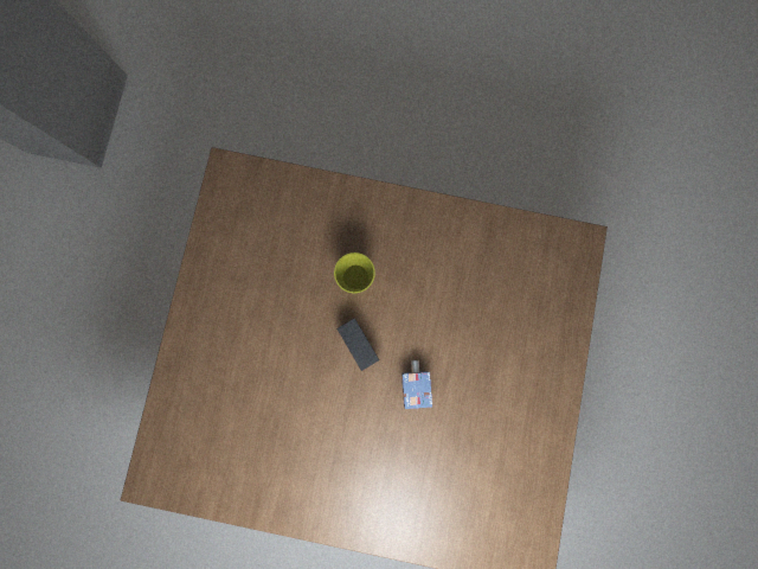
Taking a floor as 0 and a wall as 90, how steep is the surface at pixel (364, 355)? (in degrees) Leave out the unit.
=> 0
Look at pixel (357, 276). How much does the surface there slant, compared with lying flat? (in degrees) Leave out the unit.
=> 0
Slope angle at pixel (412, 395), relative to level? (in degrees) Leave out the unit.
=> 0
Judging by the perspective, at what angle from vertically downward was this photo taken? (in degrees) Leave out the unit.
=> 7
